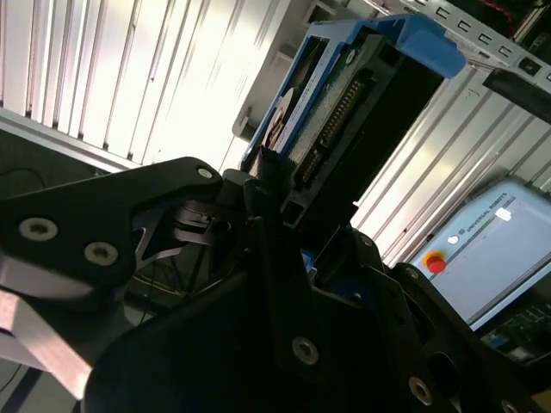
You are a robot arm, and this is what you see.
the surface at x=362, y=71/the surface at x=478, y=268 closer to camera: the surface at x=362, y=71
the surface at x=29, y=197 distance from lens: 2.8 inches
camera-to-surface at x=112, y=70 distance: 19.0 inches
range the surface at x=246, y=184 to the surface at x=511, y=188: 21.3 inches
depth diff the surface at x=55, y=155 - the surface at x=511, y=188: 38.1 inches
